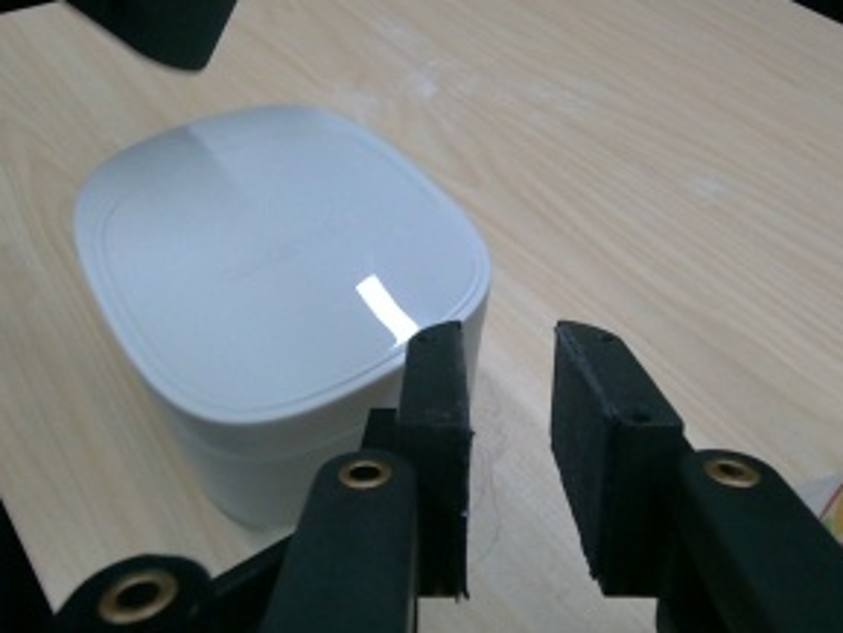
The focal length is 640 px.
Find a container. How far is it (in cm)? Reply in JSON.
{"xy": [278, 293], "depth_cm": 12.2}
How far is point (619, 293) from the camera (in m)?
0.287
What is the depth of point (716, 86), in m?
0.407
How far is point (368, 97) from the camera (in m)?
0.365
